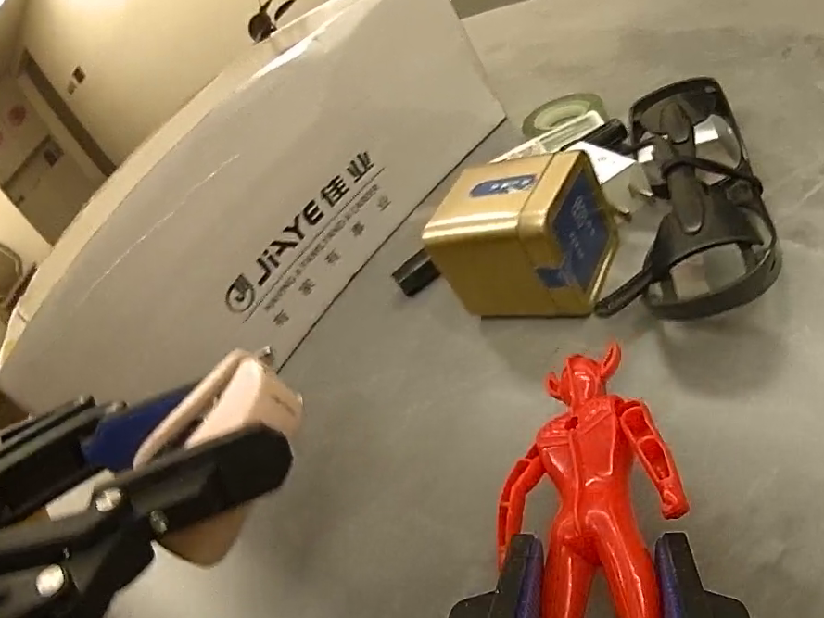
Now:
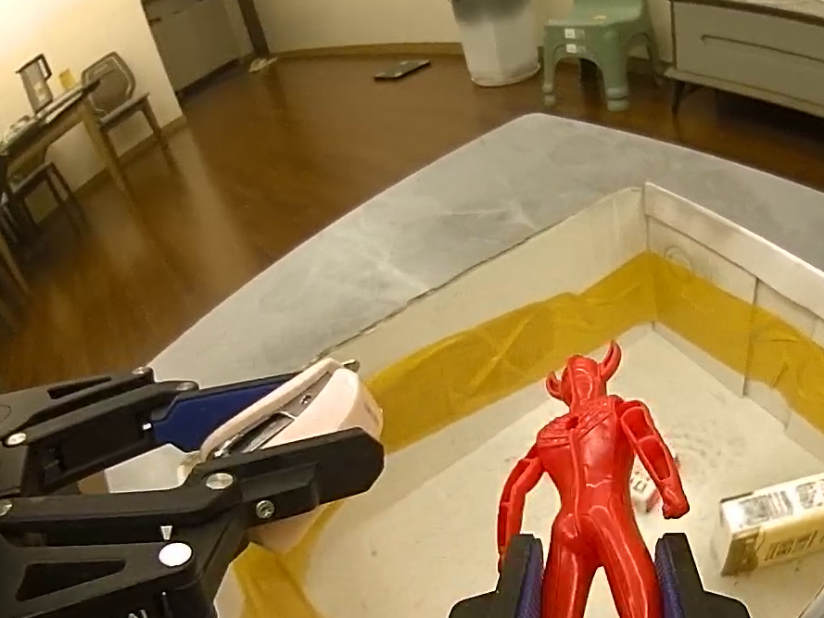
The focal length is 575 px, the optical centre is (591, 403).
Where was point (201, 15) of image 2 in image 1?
[57, 177]
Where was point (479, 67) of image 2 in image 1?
hidden
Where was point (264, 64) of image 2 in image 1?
hidden
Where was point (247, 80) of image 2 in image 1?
hidden
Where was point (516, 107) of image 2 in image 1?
hidden
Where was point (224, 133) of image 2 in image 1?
hidden
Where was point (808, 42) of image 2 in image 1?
out of view
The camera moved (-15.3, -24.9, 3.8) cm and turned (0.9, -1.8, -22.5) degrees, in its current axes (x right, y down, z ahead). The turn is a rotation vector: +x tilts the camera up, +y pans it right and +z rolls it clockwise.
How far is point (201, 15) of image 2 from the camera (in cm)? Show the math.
Match in image 1: (57, 177)
Lens distortion: too large to triangulate
Depth: about 339.6 cm
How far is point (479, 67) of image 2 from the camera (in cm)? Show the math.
Match in image 1: hidden, so can't triangulate
Depth: about 208.9 cm
